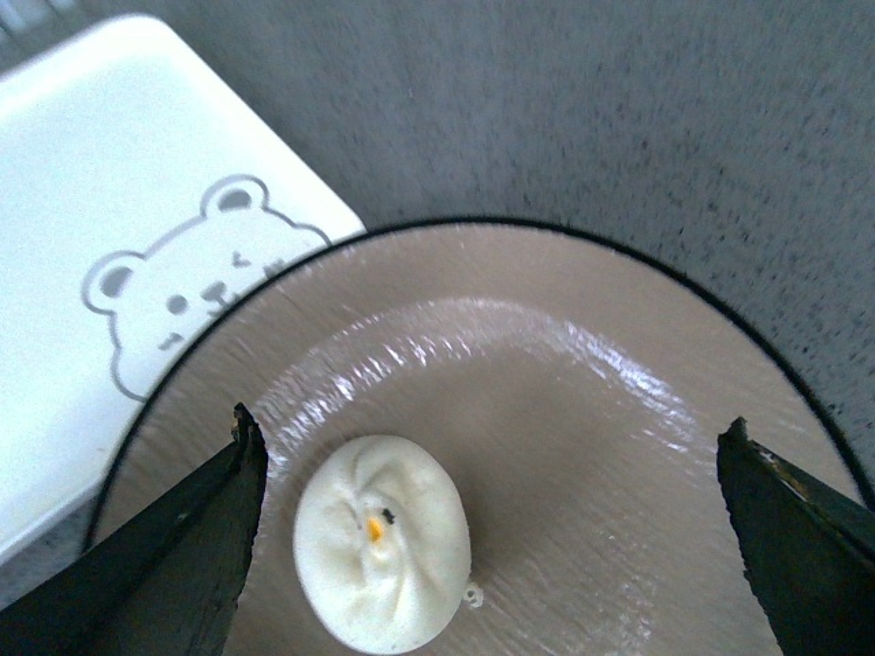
| TCP to the plate seen at (569, 379) along tool axis | 7.5 cm. |
| the plate seen at (569, 379) side-to-side offset | Right 3.6 cm. |
